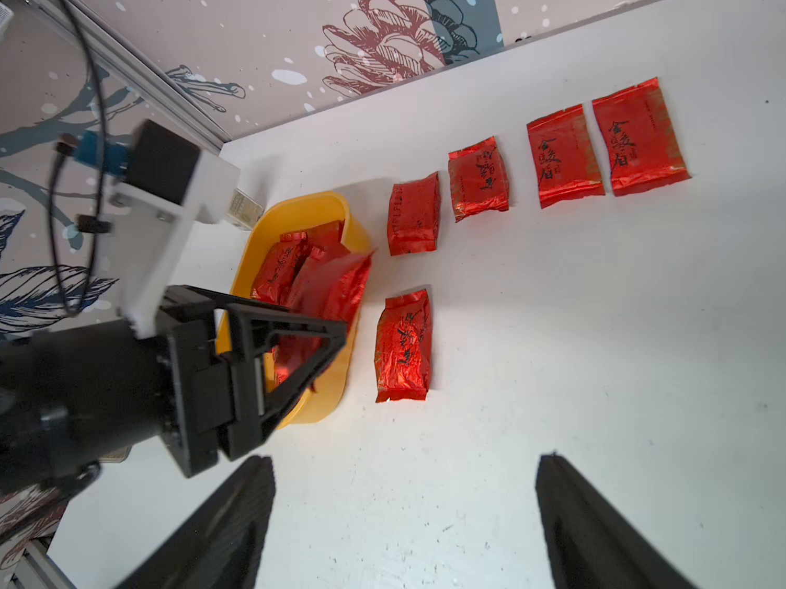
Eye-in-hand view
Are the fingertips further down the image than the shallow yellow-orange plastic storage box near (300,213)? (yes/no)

Yes

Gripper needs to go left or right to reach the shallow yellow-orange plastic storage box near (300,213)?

Left

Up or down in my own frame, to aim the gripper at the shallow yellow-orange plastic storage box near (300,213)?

Down

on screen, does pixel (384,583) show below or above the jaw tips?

Below

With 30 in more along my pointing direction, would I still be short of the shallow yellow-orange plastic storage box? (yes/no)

No

